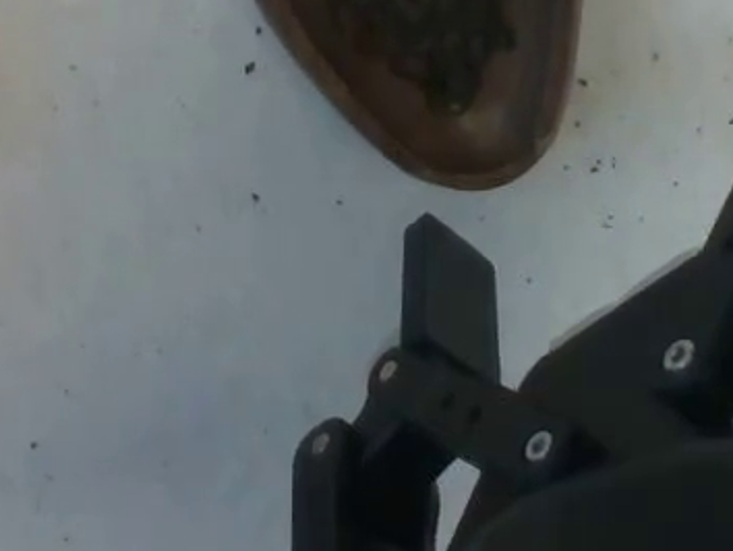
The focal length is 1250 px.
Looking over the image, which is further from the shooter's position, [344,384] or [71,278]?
[344,384]

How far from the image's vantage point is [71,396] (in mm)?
402

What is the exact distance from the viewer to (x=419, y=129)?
12.63 inches

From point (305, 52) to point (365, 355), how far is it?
0.125 m

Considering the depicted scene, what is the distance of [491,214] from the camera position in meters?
0.356

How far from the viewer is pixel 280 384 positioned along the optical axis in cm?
39.9

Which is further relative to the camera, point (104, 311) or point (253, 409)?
point (253, 409)

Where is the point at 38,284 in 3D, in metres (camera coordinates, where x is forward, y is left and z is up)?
(0.373, 0.094, -0.003)

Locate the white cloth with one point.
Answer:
(56,384)

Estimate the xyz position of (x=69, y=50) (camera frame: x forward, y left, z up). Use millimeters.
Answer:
(323, 74, 56)

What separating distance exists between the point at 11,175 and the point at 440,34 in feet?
0.406

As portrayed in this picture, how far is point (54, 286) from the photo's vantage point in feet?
1.225

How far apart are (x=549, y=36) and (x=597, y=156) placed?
0.175 feet

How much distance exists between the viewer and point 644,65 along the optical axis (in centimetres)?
32.4

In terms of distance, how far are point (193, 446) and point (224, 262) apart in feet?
0.261

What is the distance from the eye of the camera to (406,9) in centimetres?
30.4

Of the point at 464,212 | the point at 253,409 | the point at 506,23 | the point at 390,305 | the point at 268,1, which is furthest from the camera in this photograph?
the point at 253,409

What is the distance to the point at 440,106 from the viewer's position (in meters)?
0.323
